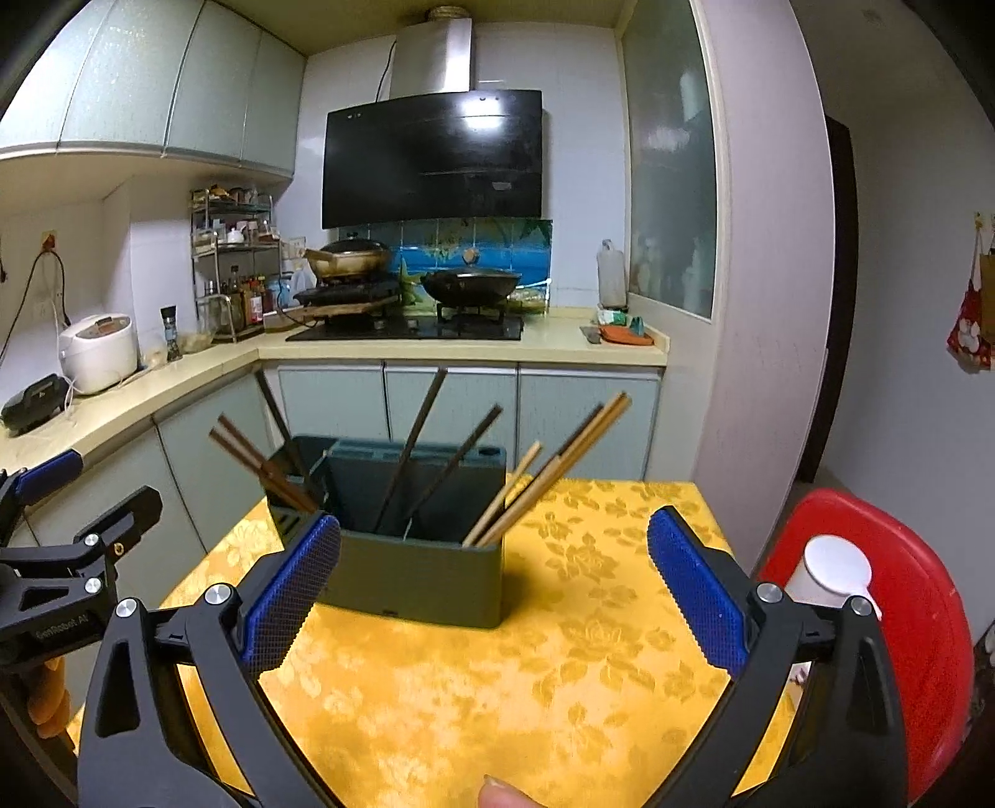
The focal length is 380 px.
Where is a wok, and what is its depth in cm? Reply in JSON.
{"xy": [454, 287], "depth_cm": 105.5}
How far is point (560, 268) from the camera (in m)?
1.400
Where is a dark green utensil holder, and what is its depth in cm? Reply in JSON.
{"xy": [423, 576], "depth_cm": 29.7}
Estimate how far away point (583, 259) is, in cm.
137.7
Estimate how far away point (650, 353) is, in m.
0.927
